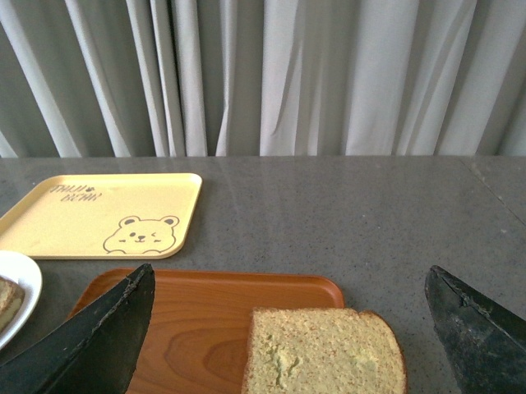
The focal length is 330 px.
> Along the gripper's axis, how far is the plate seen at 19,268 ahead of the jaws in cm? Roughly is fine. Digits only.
22
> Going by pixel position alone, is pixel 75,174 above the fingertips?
yes
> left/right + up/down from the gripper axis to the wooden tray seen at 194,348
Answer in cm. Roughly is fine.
left 8 and down 23
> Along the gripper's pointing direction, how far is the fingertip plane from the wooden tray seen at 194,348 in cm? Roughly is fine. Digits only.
14
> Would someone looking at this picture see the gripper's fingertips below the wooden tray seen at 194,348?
no
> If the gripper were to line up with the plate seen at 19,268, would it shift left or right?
left
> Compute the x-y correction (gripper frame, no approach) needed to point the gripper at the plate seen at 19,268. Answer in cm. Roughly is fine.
left 30 and down 20
